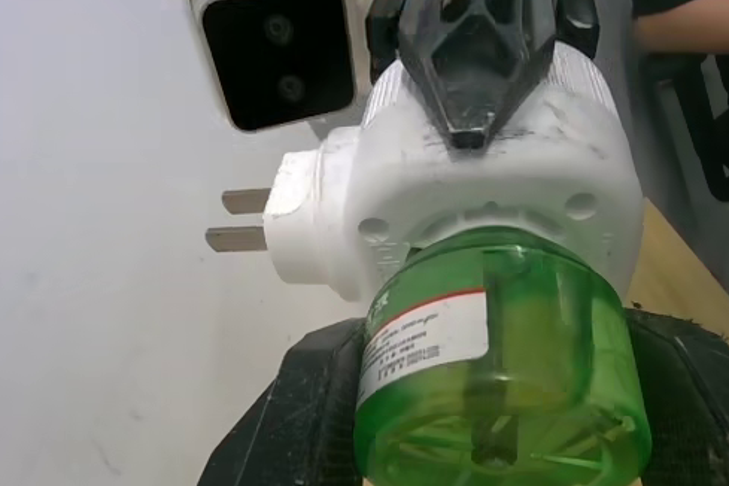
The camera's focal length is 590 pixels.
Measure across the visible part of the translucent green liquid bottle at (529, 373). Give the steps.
Real span ~ 3.6 cm
Endpoints: (363, 373), (635, 373)
Span in pixels = 635 - 363 = 272 px
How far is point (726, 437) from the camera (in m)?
0.07
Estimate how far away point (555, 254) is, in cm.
8.6
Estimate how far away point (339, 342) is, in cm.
9.0
